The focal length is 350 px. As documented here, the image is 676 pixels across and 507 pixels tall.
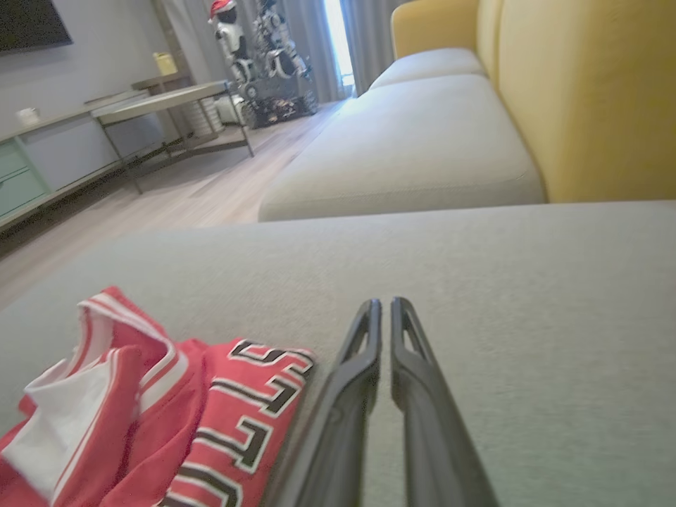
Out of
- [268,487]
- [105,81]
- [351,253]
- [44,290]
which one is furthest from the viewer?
[105,81]

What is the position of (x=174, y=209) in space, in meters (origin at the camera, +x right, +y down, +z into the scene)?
(-0.830, -0.220, 1.906)

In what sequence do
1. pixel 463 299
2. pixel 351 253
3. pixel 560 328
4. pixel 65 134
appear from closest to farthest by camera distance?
pixel 560 328
pixel 463 299
pixel 351 253
pixel 65 134

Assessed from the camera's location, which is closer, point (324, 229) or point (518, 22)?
point (324, 229)

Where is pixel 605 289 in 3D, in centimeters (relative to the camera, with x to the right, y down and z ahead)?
(21.1, 2.8, 24.7)

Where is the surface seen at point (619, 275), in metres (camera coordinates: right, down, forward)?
(0.231, 0.017, 0.256)

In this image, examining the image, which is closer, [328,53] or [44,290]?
[44,290]

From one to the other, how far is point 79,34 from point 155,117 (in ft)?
2.27

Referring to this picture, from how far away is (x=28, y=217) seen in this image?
6.832 ft

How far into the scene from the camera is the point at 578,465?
0.16 meters

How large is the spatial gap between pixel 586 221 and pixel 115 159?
9.324ft

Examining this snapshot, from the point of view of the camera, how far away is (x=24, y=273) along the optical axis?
163.7 cm

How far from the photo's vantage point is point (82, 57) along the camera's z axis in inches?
104.08

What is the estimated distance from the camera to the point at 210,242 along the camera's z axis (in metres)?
0.51

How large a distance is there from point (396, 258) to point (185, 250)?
31.1 cm

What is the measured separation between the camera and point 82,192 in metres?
2.57

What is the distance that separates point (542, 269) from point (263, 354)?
0.24m

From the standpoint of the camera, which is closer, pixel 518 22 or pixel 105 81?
pixel 518 22

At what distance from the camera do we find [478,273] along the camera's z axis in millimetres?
298

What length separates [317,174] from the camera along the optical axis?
72.8cm

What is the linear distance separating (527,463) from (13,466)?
1.064 ft

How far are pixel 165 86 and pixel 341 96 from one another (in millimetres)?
1642

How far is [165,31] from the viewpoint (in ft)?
10.53
